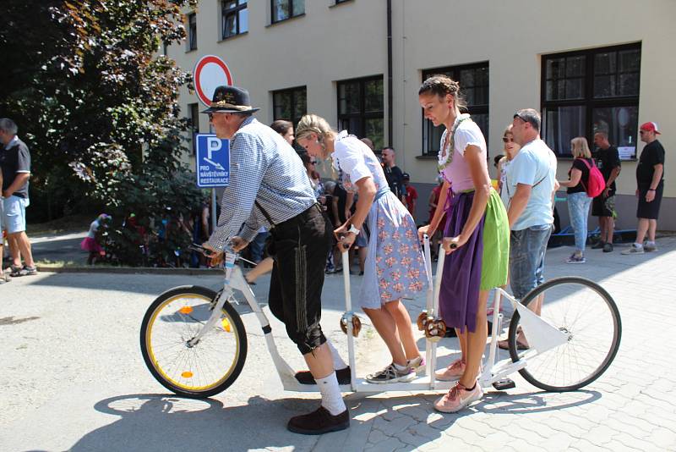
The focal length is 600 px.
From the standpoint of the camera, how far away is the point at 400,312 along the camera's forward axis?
3732 mm

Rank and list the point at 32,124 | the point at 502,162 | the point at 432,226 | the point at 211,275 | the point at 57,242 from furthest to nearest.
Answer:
1. the point at 57,242
2. the point at 32,124
3. the point at 211,275
4. the point at 502,162
5. the point at 432,226

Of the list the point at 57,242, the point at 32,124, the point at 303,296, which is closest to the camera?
the point at 303,296

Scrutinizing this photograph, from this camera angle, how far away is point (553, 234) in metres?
9.80

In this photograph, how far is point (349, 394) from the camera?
384cm

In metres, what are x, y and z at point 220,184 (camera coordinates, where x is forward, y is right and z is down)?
(7.29, -1.43, -0.50)

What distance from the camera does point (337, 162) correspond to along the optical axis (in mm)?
3613

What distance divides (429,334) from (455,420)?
0.51 meters

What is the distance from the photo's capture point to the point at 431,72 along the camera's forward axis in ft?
41.7

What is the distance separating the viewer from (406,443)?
125 inches

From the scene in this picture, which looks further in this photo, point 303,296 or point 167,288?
point 167,288

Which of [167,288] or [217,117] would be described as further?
[167,288]

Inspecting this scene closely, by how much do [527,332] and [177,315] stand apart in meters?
2.18

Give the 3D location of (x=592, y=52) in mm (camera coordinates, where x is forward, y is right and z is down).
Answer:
(10062, 4290, -2924)

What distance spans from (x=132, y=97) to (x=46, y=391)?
286 inches

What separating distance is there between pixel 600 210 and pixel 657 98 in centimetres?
196

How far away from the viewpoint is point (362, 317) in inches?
220

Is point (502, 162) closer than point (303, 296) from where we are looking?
No

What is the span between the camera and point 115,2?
32.5 feet

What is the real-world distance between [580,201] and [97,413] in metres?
6.81

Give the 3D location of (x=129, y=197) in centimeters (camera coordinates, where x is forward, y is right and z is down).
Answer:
(871, -304, -41)

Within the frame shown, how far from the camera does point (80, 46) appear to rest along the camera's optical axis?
8617 millimetres

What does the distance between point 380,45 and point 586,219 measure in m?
6.98
